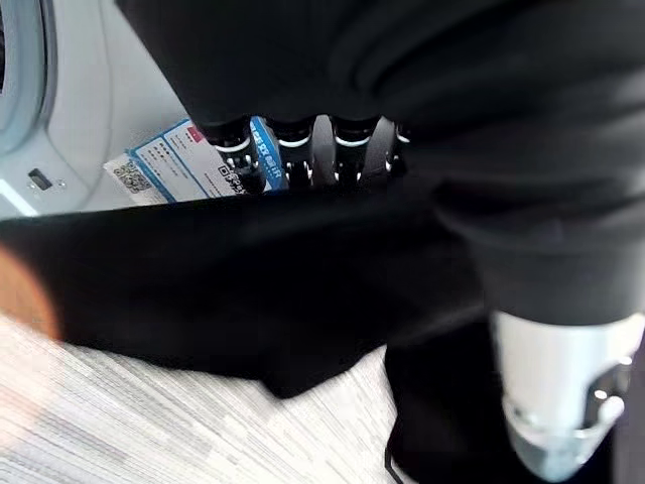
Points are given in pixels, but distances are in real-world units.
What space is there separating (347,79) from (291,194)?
0.265 feet

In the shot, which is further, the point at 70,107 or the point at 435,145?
the point at 70,107

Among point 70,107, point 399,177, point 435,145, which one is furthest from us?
point 70,107

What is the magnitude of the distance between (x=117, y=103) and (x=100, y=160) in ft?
0.19

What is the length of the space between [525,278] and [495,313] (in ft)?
0.05

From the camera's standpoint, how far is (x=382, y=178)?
15.7 centimetres

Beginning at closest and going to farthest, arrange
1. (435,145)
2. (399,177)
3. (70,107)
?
(435,145), (399,177), (70,107)

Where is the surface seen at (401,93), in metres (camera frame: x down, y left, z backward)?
(-0.032, -0.014, -0.060)

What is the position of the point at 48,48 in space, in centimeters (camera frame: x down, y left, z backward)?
(-13.5, 17.7, -19.6)

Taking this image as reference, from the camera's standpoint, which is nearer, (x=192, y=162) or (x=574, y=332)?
(x=574, y=332)

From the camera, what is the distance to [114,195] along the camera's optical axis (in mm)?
266

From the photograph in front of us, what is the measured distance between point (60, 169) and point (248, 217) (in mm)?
231

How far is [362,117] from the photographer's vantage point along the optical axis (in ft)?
0.24

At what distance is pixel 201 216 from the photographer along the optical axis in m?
0.13

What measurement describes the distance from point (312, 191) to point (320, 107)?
0.226ft

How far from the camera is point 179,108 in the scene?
0.21 meters

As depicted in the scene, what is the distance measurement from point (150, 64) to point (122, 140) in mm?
66

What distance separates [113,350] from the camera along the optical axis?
0.14 meters

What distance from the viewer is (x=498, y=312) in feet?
0.24

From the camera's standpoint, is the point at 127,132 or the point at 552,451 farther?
the point at 127,132

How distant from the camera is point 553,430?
0.07 metres

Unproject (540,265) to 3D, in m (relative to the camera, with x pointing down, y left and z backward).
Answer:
(0.001, -0.039, -0.058)

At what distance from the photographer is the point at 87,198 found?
0.901 feet
